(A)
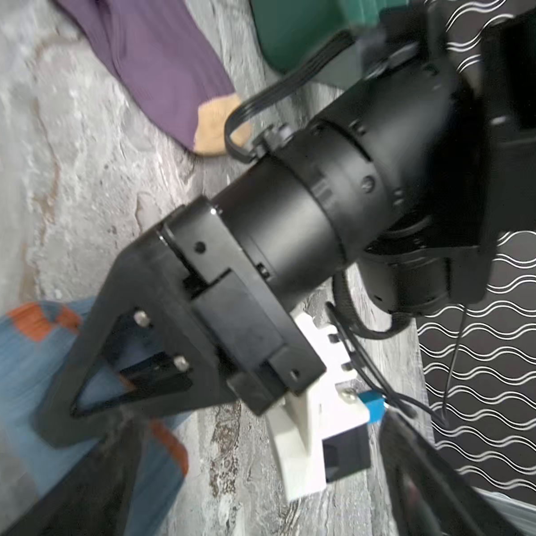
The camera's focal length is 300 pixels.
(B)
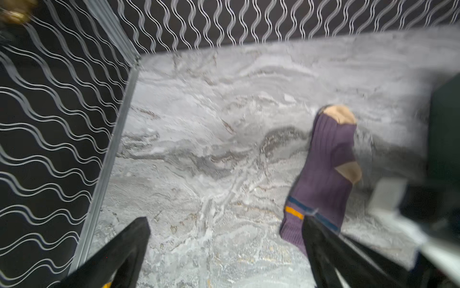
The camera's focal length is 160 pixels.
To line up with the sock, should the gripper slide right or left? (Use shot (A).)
Left.
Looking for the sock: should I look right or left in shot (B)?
Right.
